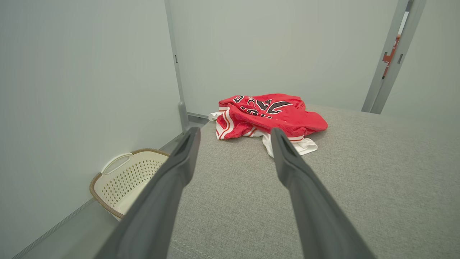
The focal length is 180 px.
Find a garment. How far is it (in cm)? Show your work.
Location: (249, 115)
Endpoints: (216, 128), (326, 122)
Apparent span = sqrt((326 - 216)^2 + (128 - 122)^2) = 110 px
True span ≈ 23.9 cm
Depth = focal length * true span / apparent span = 180 * 23.9 / 110 = 39.1 cm
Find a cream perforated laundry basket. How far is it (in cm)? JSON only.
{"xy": [117, 185], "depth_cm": 63.0}
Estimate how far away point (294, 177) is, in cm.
7.4
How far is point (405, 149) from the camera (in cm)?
31.9
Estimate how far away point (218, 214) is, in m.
0.240
